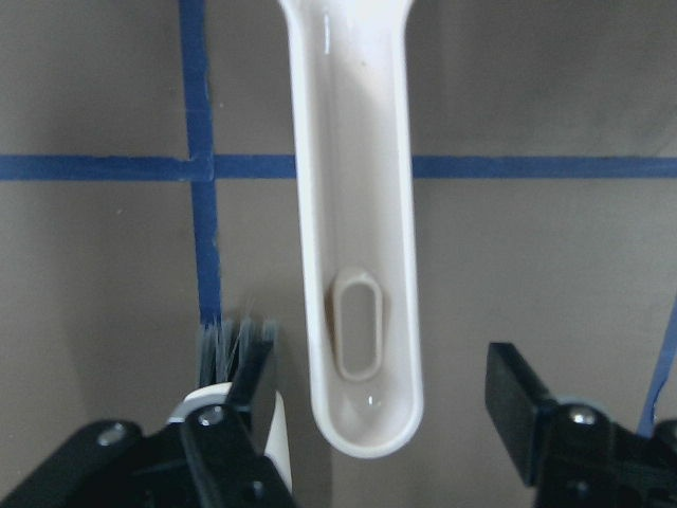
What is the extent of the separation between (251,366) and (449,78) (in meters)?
0.140

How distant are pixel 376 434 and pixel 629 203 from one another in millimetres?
163

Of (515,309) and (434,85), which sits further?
(515,309)

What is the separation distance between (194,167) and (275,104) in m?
0.041

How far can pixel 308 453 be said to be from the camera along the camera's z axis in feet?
0.777

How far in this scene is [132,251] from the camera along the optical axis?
201mm

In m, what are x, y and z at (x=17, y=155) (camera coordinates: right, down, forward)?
(-0.124, -0.037, 0.185)

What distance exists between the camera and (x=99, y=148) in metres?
0.188

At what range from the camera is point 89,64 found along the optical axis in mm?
180

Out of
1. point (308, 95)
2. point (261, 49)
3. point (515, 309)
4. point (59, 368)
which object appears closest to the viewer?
point (308, 95)

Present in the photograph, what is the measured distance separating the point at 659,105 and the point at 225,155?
0.627 feet

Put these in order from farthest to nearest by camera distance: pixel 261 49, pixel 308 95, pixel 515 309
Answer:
1. pixel 515 309
2. pixel 261 49
3. pixel 308 95

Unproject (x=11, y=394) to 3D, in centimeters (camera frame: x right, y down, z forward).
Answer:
(-14.2, 6.1, 20.9)

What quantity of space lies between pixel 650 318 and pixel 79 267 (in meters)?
0.268

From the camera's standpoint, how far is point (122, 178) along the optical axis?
19.2 centimetres

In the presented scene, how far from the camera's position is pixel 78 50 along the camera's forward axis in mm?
178

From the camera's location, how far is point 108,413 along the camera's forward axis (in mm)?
218

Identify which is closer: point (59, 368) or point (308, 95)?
point (308, 95)

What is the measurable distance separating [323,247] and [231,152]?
0.065 m

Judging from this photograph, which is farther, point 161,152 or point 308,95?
point 161,152

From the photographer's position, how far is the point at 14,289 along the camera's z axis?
0.198 metres

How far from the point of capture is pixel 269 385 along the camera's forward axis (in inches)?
5.33

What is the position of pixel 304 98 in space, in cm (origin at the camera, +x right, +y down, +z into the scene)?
(-1.2, -4.9, 15.6)
